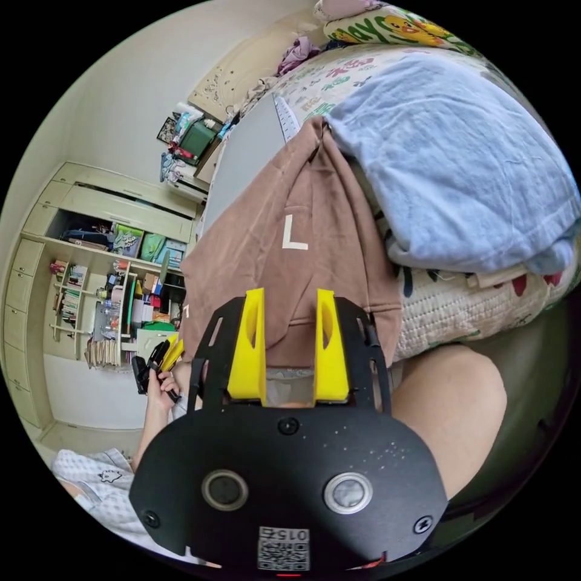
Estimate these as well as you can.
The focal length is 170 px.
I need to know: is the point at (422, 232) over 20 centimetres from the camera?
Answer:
No
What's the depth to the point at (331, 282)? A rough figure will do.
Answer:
17 centimetres
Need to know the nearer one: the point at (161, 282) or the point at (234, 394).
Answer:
The point at (234, 394)
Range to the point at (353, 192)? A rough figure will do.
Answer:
16 centimetres
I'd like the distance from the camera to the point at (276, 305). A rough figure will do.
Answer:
20 centimetres
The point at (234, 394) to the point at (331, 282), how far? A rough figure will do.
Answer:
14 centimetres
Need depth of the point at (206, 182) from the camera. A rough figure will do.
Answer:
148 centimetres
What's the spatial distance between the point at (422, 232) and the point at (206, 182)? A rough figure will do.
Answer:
209 centimetres
